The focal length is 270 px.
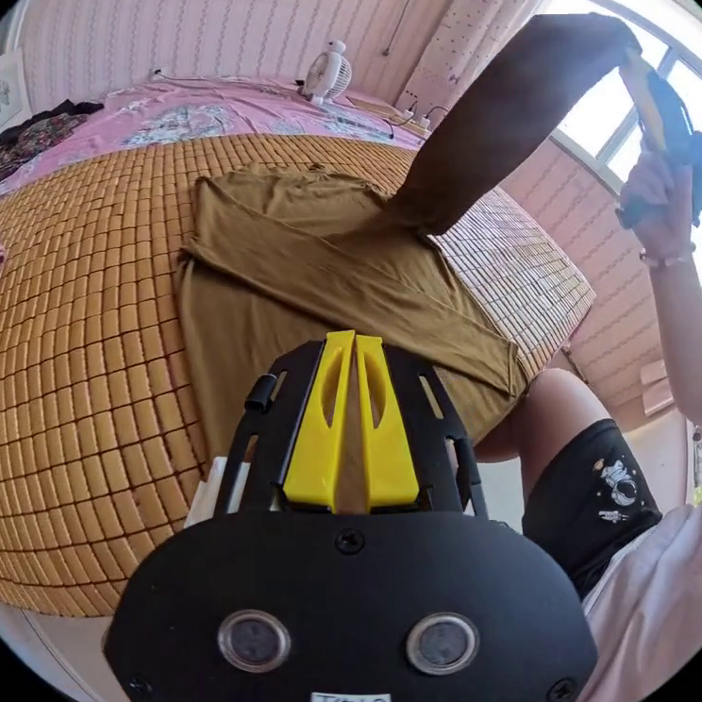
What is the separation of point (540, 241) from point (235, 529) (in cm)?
117.4

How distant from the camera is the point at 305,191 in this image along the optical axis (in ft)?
1.577

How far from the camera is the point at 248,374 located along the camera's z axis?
10.98 inches

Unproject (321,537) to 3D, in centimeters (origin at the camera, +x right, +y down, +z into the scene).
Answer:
(-0.7, 4.0, 4.9)

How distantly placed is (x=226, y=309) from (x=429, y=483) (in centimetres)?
31.1

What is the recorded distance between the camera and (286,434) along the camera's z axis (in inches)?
2.99

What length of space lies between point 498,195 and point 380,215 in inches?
32.21

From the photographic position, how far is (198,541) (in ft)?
0.149

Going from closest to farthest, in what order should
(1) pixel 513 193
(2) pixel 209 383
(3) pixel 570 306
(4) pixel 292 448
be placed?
(4) pixel 292 448, (2) pixel 209 383, (3) pixel 570 306, (1) pixel 513 193

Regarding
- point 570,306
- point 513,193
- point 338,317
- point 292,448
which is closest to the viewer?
point 292,448

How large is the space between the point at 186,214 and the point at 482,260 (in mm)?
628

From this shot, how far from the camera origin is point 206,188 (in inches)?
15.04

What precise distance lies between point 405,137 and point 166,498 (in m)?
1.383

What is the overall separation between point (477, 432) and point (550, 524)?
0.615 feet

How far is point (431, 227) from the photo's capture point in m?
0.481

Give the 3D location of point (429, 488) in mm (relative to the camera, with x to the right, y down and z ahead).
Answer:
(20, 36, 63)

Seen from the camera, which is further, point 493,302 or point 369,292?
point 493,302

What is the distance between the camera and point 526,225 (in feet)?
2.772

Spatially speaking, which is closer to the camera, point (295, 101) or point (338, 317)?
point (338, 317)

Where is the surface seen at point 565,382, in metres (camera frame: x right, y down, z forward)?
(0.396, 0.066, 0.392)

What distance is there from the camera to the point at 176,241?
1.098 feet

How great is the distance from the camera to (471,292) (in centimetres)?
46.7

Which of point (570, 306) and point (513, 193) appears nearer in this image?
point (570, 306)
